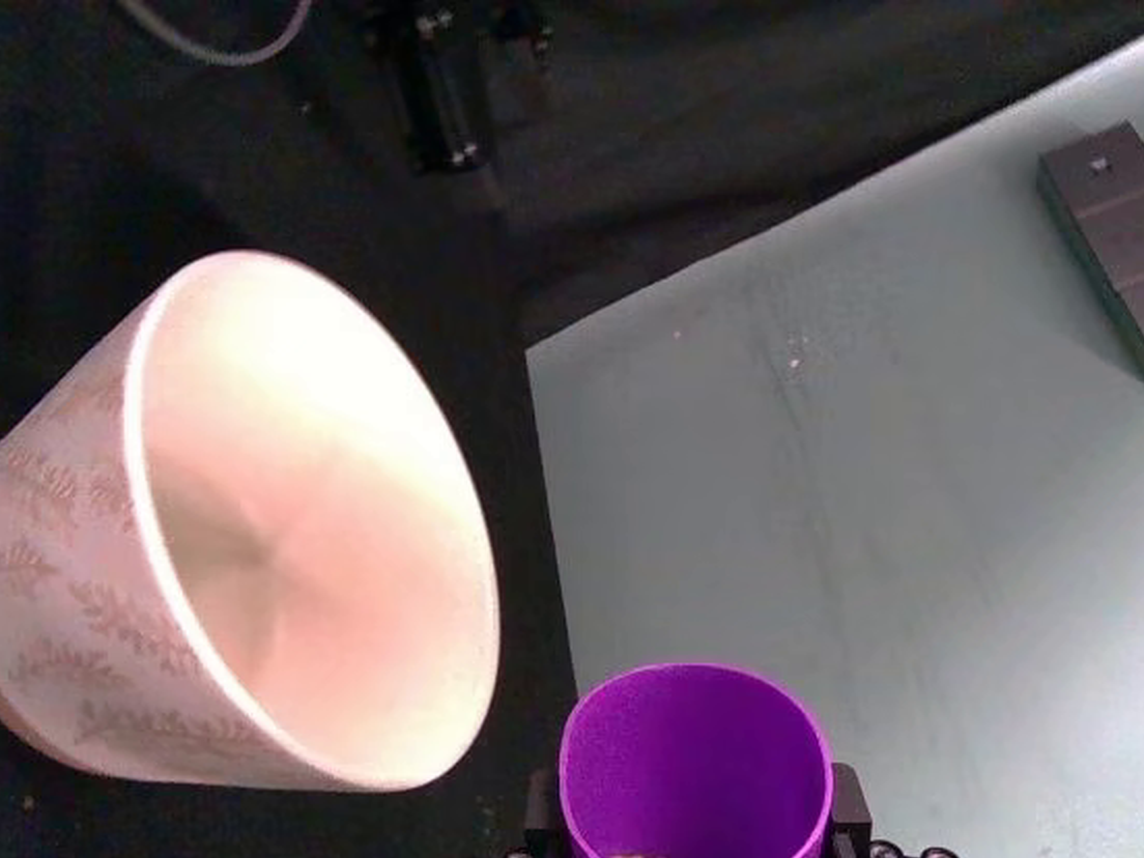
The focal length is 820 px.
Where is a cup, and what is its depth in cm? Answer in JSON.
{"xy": [235, 575], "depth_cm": 24.6}
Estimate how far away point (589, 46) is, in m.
0.786
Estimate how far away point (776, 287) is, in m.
0.895
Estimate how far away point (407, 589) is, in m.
0.256
